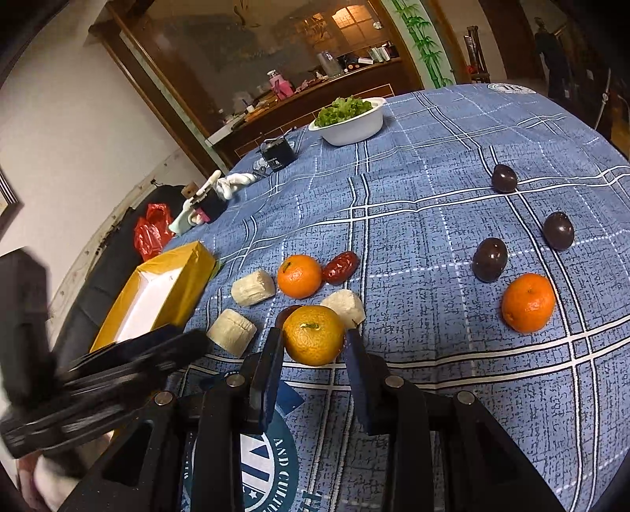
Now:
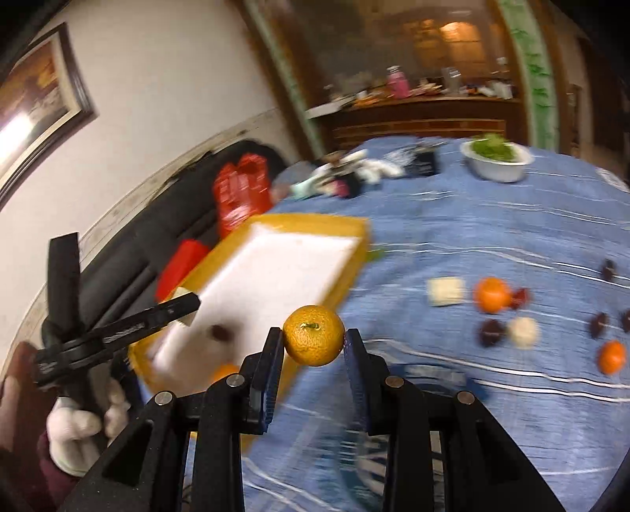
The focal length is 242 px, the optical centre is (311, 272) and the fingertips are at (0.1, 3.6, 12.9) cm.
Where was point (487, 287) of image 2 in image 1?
[286, 270]
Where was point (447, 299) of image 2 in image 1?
[248, 298]
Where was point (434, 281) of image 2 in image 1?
[239, 281]
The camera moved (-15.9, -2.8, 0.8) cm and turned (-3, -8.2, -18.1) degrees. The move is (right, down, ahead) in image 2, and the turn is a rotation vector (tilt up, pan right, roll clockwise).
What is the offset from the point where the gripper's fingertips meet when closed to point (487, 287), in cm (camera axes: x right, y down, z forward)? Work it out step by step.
Match in image 1: (286, 270)
Lens distortion: too large to triangulate
Depth by eye: about 18.3 cm
Right of the camera: about 16.6 cm
Down from the camera: about 1.4 cm
Offset = (right, down, depth) - fingertips = (16.6, 1.4, 18.3) - (0.1, 3.6, 12.9) = (16.5, -2.2, 5.4) cm
Would the fingertips close on that exact spot? no
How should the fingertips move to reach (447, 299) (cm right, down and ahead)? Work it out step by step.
Match in image 1: (248, 298)
Lens distortion: too large to triangulate
Depth by eye: about 20.7 cm
Right of the camera: about 13.2 cm
Down from the camera: about 2.7 cm
Offset = (right, down, depth) - fingertips = (13.2, 2.7, 20.7) - (0.1, 3.6, 12.9) = (13.1, -0.9, 7.8) cm
Would the fingertips close on that exact spot? no
